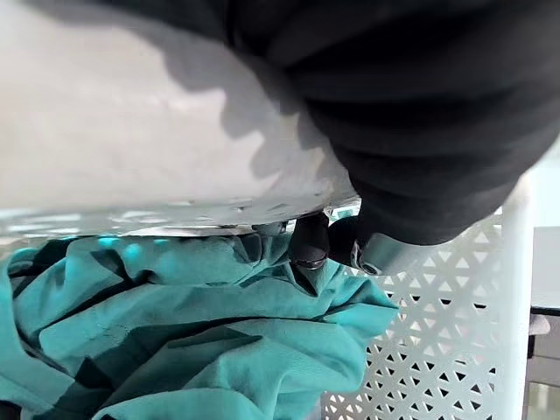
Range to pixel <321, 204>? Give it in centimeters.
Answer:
Its depth is about 10.0 cm.
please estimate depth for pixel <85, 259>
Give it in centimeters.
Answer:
I'd estimate 12.5 cm.
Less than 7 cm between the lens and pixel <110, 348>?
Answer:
nope
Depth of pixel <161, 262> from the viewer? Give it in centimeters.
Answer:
Approximately 13.1 cm.
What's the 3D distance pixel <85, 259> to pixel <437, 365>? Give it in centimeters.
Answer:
Just about 23.8 cm.
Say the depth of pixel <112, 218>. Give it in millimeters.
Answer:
That's 65 mm.
